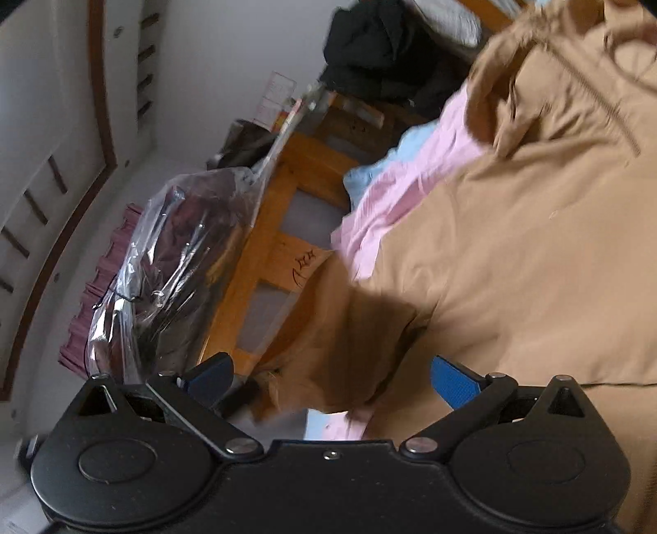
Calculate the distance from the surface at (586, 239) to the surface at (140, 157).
147.1 inches.
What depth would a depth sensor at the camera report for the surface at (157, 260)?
17.4 inches.
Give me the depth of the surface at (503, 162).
10.6 inches.
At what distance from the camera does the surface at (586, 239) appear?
7.0 inches.
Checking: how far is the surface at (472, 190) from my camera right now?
12.8 inches.
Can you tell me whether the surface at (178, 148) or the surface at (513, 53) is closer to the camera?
The surface at (513, 53).
